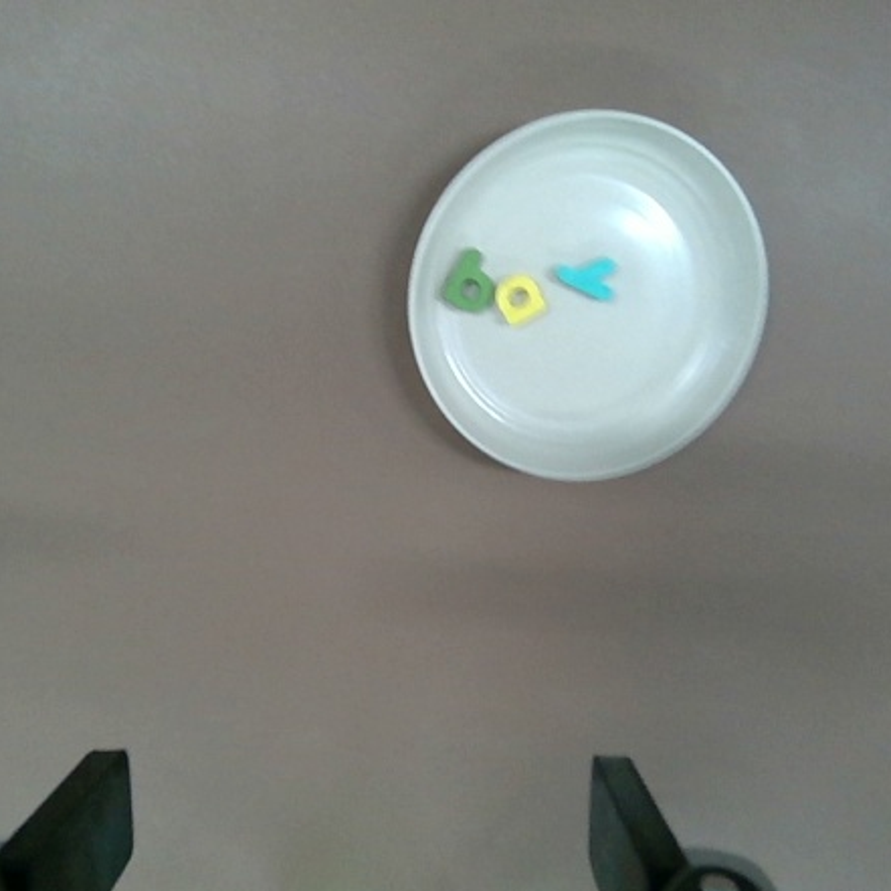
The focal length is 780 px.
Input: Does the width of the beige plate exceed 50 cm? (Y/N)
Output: N
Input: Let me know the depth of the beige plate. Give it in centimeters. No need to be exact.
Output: approximately 46 cm
